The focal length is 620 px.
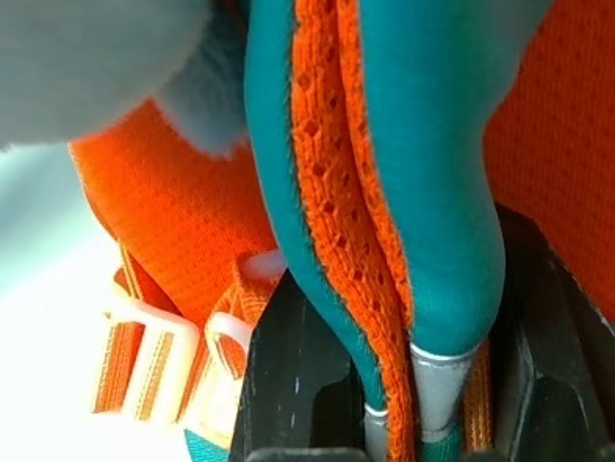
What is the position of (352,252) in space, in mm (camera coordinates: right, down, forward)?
(5, 2, 72)

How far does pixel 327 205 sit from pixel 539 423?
4.1cm

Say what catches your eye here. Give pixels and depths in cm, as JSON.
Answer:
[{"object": "strap buckle", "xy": [144, 351], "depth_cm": 14.1}]

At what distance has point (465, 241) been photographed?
70 mm

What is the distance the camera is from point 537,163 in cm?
11.1

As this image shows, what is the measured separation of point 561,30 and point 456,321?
54 millimetres

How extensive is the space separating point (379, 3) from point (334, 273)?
1.28 inches

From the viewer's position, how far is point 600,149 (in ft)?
0.35

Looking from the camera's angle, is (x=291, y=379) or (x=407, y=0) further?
(x=291, y=379)

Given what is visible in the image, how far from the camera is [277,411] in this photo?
7.6 cm

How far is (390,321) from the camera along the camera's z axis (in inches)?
3.01

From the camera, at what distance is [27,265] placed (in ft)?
0.94

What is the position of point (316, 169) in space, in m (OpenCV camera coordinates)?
(0.001, -0.007, 0.066)

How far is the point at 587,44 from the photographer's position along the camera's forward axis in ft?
0.31

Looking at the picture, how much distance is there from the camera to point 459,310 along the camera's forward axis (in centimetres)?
7.4

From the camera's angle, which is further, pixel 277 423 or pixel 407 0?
pixel 277 423
